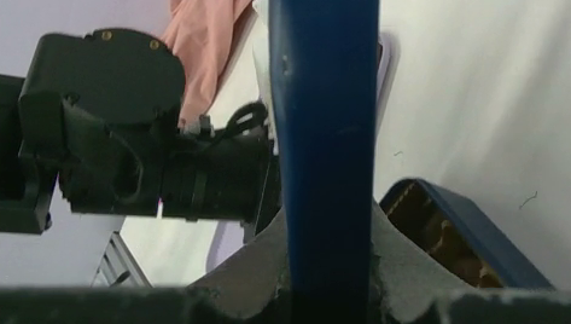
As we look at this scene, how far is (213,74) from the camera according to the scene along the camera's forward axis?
79.1 cm

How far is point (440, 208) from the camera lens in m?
0.323

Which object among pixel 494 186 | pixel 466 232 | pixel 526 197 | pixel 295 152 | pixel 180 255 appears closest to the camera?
pixel 295 152

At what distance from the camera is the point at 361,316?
0.082m

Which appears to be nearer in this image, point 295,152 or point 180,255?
point 295,152

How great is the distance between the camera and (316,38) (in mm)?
66

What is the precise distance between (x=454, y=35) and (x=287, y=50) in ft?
1.346

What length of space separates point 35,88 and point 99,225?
812mm

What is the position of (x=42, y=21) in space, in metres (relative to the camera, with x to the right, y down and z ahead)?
(-0.387, -0.227, 0.867)

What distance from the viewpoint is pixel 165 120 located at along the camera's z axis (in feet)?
0.827

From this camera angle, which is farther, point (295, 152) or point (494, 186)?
point (494, 186)

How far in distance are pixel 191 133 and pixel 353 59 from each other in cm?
26.5

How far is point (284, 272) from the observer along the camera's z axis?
0.087 metres

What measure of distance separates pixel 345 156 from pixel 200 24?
78.8 centimetres

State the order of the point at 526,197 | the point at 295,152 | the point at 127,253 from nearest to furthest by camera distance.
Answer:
the point at 295,152
the point at 526,197
the point at 127,253

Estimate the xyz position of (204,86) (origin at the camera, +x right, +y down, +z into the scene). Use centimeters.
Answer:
(-12.0, -11.5, 80.0)

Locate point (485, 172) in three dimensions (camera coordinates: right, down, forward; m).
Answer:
(0.148, 0.008, 0.373)

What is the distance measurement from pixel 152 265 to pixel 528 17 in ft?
2.081

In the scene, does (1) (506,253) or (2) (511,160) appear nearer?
(1) (506,253)

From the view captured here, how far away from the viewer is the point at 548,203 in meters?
0.325

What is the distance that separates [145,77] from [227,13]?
0.549 meters

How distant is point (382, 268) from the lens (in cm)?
8.6

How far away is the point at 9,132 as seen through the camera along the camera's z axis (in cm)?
28.9
